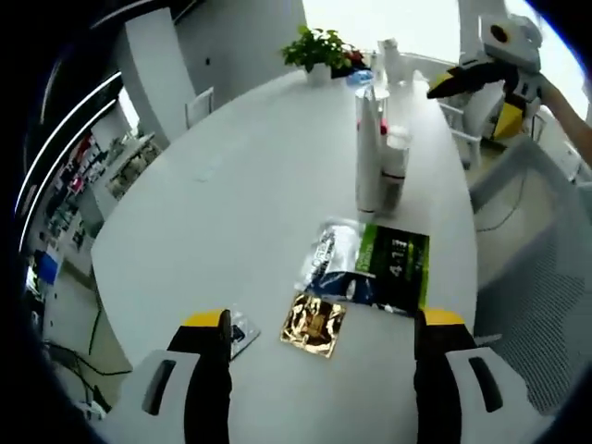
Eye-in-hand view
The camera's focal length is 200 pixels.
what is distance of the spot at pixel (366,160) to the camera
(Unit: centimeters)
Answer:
18.2
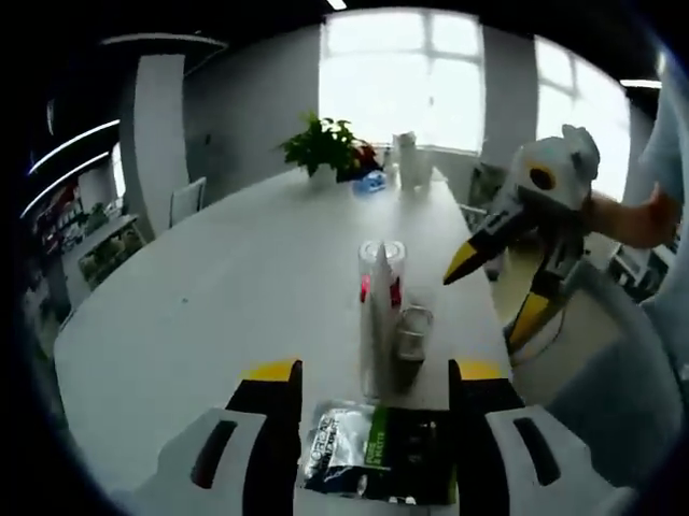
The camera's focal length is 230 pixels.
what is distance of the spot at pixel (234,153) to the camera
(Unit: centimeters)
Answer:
217.9
